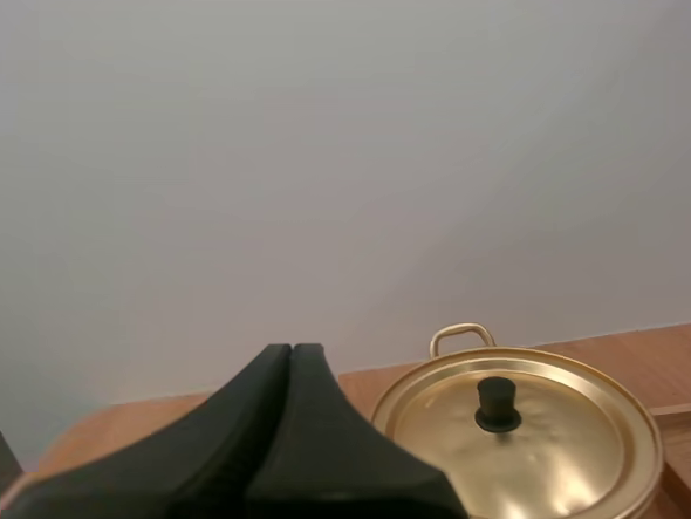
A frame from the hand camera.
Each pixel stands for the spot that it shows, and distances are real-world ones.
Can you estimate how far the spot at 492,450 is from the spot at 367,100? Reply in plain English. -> Between the spot at 367,100 and the spot at 492,450, the distance is 305 mm.
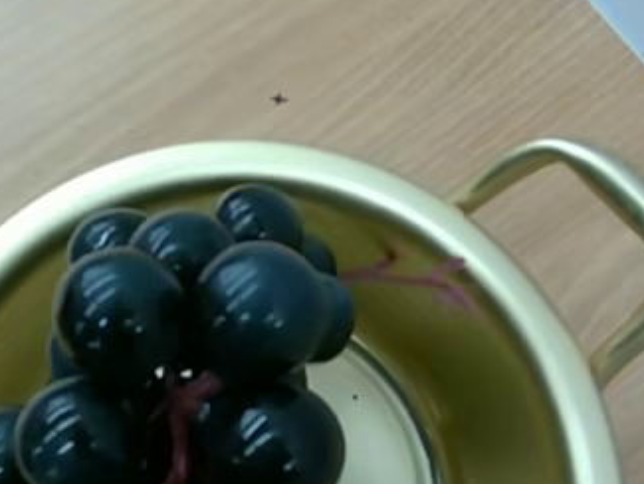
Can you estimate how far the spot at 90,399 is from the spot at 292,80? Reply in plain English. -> Between the spot at 292,80 and the spot at 90,399, the distance is 195 mm.
